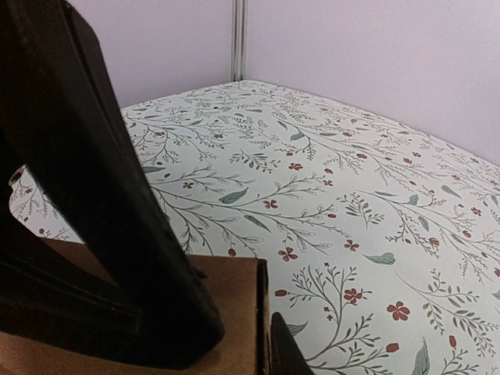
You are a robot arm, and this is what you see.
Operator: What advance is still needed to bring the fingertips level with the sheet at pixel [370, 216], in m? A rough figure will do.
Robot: 0.14 metres
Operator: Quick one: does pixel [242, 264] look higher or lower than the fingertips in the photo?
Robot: Higher
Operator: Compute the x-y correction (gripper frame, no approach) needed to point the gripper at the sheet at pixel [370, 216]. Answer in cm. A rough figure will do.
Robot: Right by 11 centimetres, then down by 4 centimetres
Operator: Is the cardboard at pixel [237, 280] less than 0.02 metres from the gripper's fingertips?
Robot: No
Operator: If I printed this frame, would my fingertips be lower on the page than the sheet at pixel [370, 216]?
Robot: Yes
